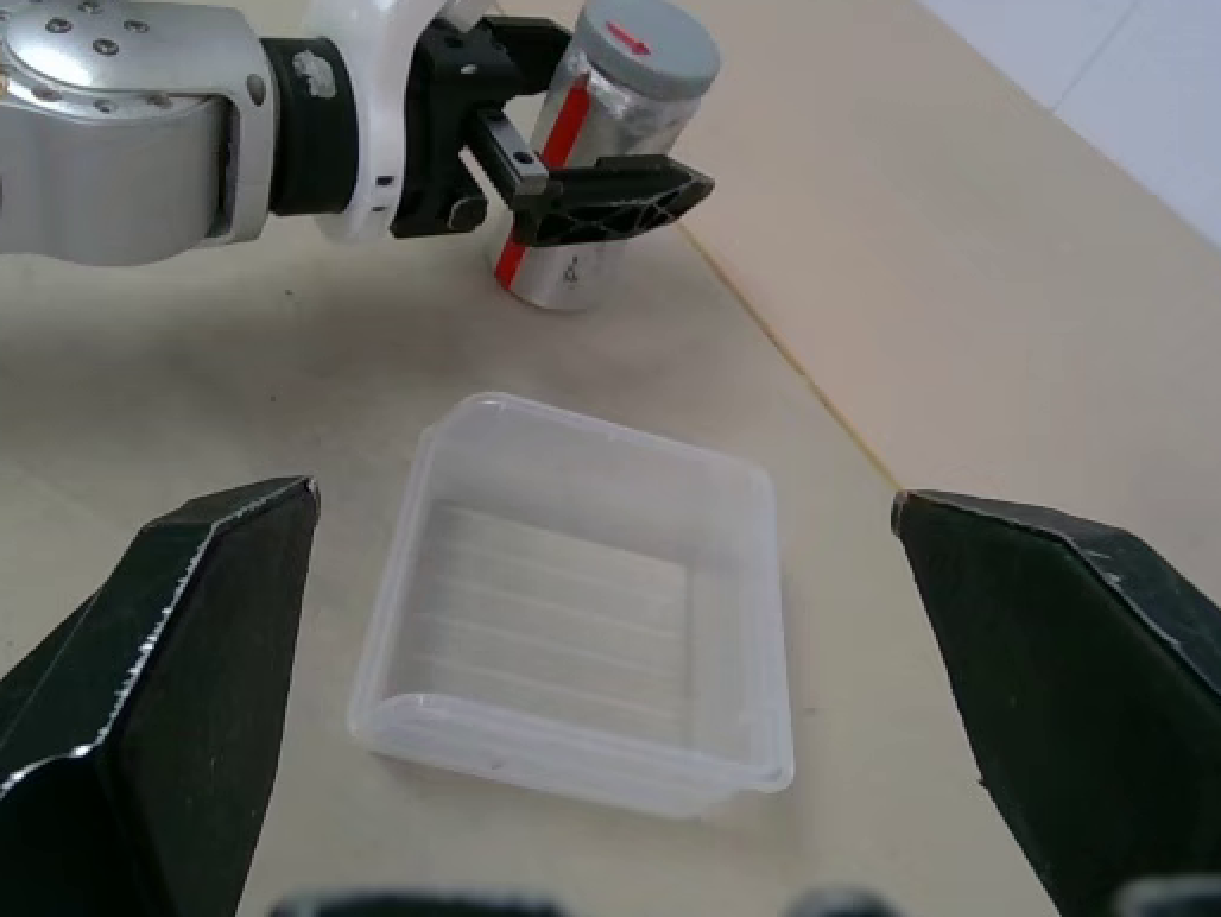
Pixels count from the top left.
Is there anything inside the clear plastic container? No, the clear plastic container is empty.
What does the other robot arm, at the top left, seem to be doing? Gripping a silver canister with a red stripe
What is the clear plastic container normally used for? Holding or storing things
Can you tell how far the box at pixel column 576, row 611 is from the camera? 0.293 m
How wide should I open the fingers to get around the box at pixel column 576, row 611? 0.120 m
